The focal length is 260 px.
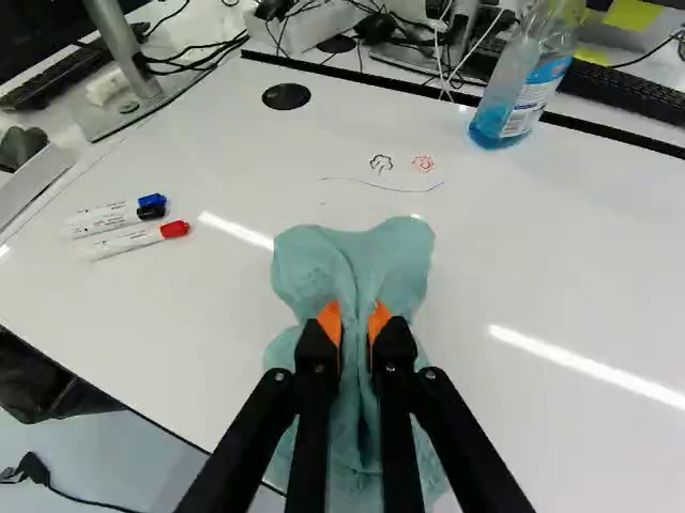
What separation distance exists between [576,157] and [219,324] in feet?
1.834

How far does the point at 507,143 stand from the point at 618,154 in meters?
0.184

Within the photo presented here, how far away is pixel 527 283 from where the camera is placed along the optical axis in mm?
289

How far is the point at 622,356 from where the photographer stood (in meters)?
0.248

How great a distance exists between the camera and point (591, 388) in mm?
235

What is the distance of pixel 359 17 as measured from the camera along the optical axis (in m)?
0.583

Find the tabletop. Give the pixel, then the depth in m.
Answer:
[578, 266], 0.300 m

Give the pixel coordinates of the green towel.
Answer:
(301, 262)

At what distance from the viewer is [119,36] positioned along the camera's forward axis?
446 mm

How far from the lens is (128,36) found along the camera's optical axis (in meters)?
0.455

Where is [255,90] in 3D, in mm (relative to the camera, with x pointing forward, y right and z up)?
(484, -185, 337)

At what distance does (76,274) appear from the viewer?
0.957 feet

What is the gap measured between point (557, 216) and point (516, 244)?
8.3 centimetres

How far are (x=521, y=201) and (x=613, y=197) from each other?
13.8 cm

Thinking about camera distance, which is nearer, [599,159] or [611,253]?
[611,253]

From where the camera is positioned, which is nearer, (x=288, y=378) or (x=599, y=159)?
(x=288, y=378)

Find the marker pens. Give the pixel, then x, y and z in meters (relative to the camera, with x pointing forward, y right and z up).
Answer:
[138, 238], at (0.301, -0.254, 0.033)

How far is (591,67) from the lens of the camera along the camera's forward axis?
1.552 feet

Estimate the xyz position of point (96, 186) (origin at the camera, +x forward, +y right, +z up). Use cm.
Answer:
(36.2, -37.0, 11.6)

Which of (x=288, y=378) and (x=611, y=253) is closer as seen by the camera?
(x=288, y=378)
